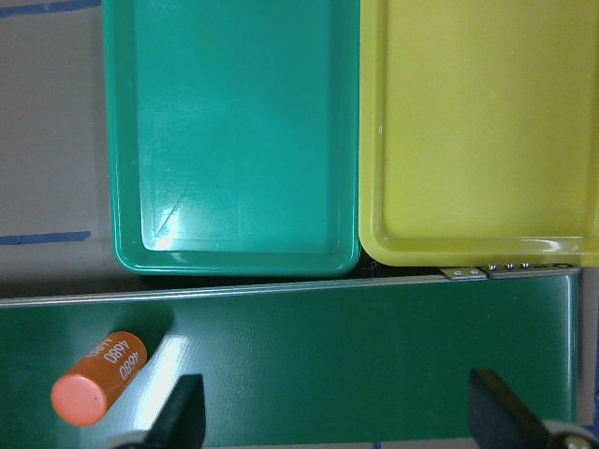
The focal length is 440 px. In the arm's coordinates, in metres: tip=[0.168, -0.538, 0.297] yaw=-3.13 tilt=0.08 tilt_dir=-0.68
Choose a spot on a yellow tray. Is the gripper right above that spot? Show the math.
Yellow tray: at (479, 95)
Going straight down, the gripper lands at: (331, 265)
Gap right in the image ~ 0.150 m
Gap up in the image ~ 0.164 m
Image right, in the arm's axes = (cos(yaw), sin(yaw)) = (cos(-3.13), sin(-3.13)) = (-1.000, -0.012)
Image up, in the arm's axes = (-sin(yaw), cos(yaw)) = (0.012, -1.000)
Move = gap right * image right + gap up * image up = 0.150 * (-1.000, -0.012) + 0.164 * (0.012, -1.000) = (-0.148, -0.166) m
New position = tip + move = (0.168, -0.538) + (-0.148, -0.166) = (0.020, -0.704) m
Length of the move = sqrt((-0.148)**2 + (-0.166)**2) = 0.222 m
Lined up (within 0.02 m)? 0.222 >= 0.02, so no
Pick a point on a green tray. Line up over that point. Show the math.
Green tray: at (231, 94)
Going straight down, the gripper lands at: (331, 265)
Gap right in the image ~ -0.097 m
Gap up in the image ~ 0.175 m
Image right, in the arm's axes = (cos(yaw), sin(yaw)) = (cos(-3.13), sin(-3.13)) = (-1.000, -0.012)
Image up, in the arm's axes = (-sin(yaw), cos(yaw)) = (0.012, -1.000)
Move = gap right * image right + gap up * image up = -0.097 * (-1.000, -0.012) + 0.175 * (0.012, -1.000) = (0.099, -0.174) m
New position = tip + move = (0.168, -0.538) + (0.099, -0.174) = (0.267, -0.712) m
Length of the move = sqrt(0.099**2 + (-0.174)**2) = 0.200 m
Lined up to begin with (within 0.02 m)? 0.200 >= 0.02, so no
